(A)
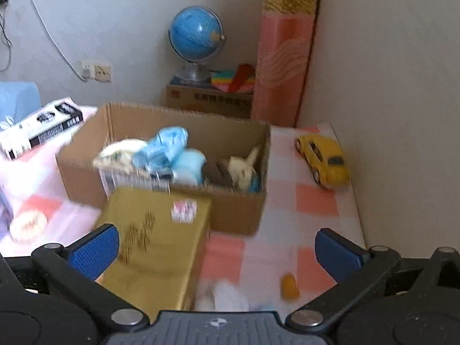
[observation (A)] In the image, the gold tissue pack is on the left.
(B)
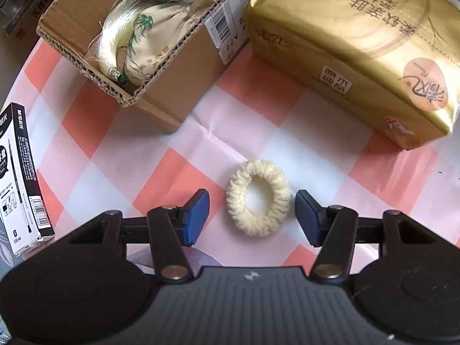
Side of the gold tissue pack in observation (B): right.
